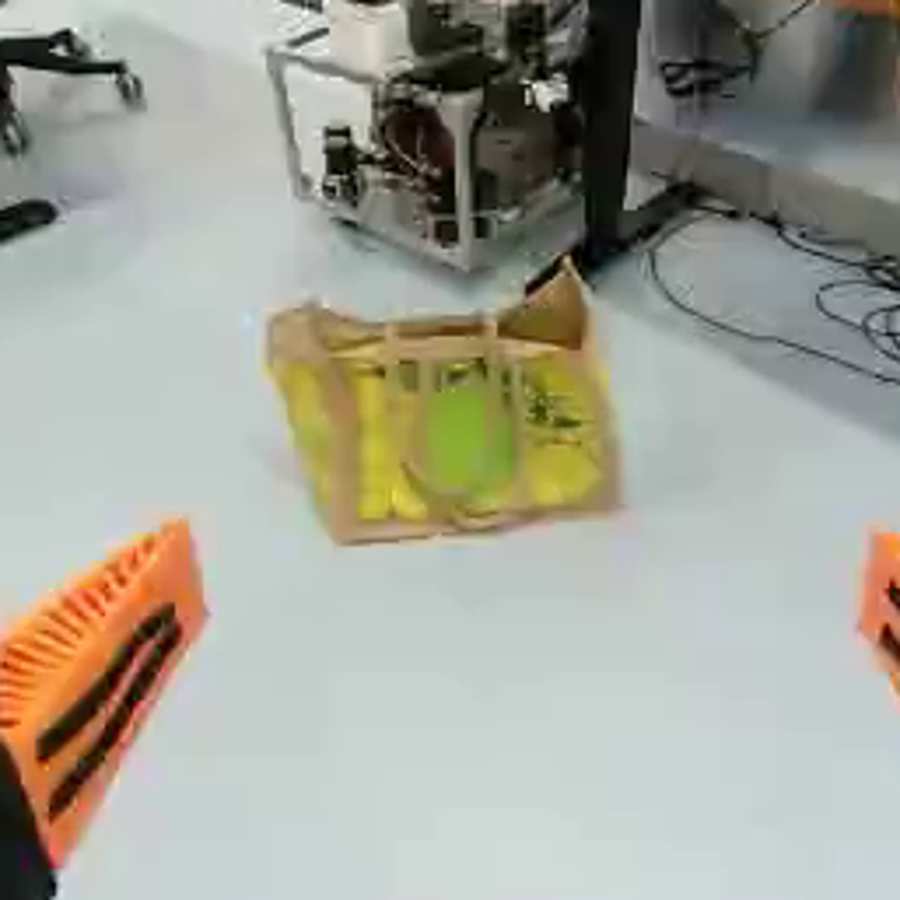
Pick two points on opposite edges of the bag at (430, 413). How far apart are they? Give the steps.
True size ≈ 46.7 cm
Endpoints: (290, 432), (603, 390)
Apparent size = √((603 - 290)² + (432 - 390)²) = 316 px
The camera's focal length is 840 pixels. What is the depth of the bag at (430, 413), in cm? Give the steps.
Distance from the camera = focal length · true size / apparent size = 840 · 46.7 / 316 = 124.1 cm
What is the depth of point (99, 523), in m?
1.29
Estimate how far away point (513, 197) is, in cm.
176.8
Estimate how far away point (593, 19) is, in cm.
150.0
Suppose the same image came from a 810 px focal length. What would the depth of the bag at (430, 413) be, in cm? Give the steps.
Distance from the camera = focal length · true size / apparent size = 810 · 46.7 / 316 = 119.7 cm
